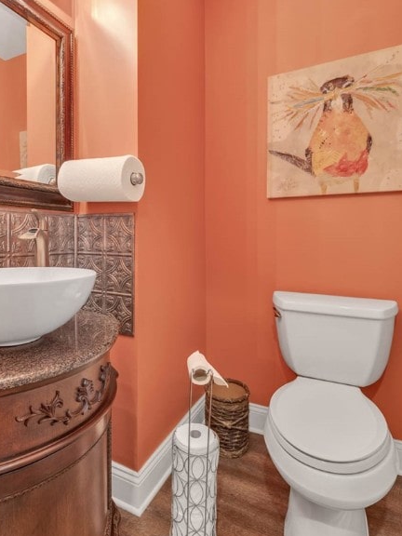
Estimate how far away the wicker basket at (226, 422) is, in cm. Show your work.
Edge pixels: (227, 379), (226, 456)
Actual size ~ 37.1 cm
Size in pixels = sqrt((227 - 226)**2 + (456 - 379)**2) = 77 px
Focal length ~ 330 px
Depth = focal length * actual size / size in pixels = 330 * 37.1 / 77 = 159.0 cm
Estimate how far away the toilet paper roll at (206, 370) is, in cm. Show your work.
Edge pixels: (195, 351), (226, 387)
Actual size ~ 15.5 cm
Size in pixels = sqrt((226 - 195)**2 + (387 - 351)**2) = 48 px
Depth = focal length * actual size / size in pixels = 330 * 15.5 / 48 = 106.6 cm
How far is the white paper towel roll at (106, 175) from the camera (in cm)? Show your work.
Edge pixels: (57, 178), (145, 178)
Actual size ~ 31.7 cm
Size in pixels = 145 - 57 = 88 px
Depth = focal length * actual size / size in pixels = 330 * 31.7 / 88 = 118.9 cm
